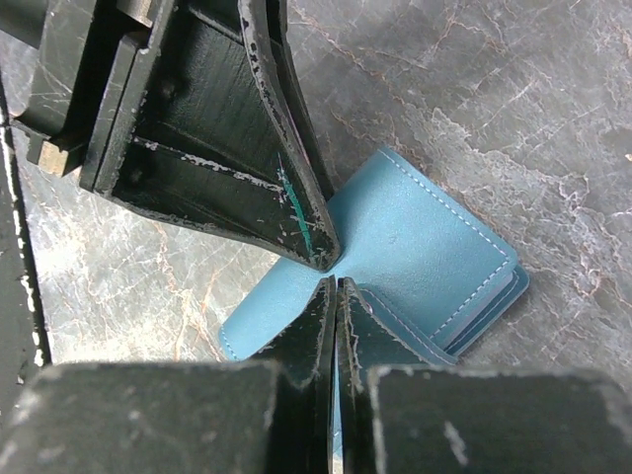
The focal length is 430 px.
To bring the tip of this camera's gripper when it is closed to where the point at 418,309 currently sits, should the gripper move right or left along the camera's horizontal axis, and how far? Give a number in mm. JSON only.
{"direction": "right", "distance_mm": 28}

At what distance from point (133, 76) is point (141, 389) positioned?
4.03 inches

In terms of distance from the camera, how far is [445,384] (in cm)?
3.2

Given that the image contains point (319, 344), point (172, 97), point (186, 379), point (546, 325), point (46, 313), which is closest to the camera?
point (186, 379)

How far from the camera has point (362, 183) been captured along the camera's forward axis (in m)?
0.163

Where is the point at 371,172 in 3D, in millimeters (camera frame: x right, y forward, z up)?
(22, 162, 25)

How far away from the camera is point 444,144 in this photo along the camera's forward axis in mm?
180

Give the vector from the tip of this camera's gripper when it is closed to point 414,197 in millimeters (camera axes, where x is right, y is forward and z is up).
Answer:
(28, 3, 32)

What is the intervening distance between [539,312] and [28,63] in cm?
35.4

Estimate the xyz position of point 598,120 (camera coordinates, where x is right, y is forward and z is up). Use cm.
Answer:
(10.9, 15.7, 4.5)

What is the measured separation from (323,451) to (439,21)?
0.191m

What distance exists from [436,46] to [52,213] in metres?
0.241

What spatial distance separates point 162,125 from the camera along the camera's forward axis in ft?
0.431

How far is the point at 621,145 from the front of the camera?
153mm

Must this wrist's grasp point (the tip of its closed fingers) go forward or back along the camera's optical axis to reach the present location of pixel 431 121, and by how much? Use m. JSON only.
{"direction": "forward", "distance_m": 0.035}

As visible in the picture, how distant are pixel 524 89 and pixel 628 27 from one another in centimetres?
4.3

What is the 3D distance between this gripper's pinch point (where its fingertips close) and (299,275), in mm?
23

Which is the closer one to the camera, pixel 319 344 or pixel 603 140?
pixel 319 344

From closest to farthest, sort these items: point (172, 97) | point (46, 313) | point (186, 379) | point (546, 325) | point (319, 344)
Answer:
1. point (186, 379)
2. point (319, 344)
3. point (172, 97)
4. point (546, 325)
5. point (46, 313)

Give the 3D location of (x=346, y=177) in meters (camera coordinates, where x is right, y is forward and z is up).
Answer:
(0.014, 0.196, 0.027)

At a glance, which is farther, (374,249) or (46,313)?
(46,313)

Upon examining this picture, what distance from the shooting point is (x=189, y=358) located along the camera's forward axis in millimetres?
213

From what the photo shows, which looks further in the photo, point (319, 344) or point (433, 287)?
point (433, 287)

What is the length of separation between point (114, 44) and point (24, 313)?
213mm

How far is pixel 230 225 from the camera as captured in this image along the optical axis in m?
0.149

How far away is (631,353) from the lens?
0.141m

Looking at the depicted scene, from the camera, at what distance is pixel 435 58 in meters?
0.188
